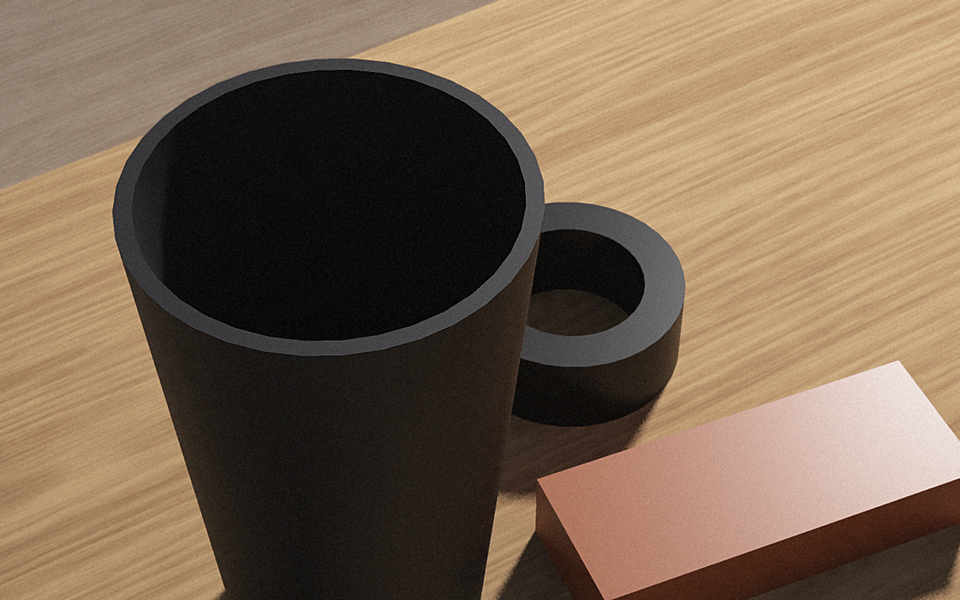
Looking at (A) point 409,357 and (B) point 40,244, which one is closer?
(A) point 409,357

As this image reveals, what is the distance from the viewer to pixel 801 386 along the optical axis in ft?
1.46

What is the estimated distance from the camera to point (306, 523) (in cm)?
34.0

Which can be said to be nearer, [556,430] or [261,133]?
[261,133]

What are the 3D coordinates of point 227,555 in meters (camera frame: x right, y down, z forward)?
(-0.045, 0.045, 0.365)

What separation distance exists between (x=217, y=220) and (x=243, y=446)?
4.8 cm

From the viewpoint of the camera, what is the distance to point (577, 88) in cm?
51.5

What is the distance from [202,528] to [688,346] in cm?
11.4

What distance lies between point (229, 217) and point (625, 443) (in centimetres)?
11.5

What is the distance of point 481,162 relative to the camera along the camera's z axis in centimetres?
34.6

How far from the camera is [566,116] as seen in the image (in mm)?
507

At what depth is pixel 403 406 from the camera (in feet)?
1.04

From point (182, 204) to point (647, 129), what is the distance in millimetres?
183

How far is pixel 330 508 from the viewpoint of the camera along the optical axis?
336 mm

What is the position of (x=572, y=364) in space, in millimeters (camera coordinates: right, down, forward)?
(19, 13, 425)

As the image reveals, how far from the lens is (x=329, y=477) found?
329 mm

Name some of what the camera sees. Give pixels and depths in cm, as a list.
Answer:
- cup (337,255): 37.5 cm

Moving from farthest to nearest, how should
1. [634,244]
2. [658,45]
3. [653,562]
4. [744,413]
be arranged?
[658,45]
[634,244]
[744,413]
[653,562]
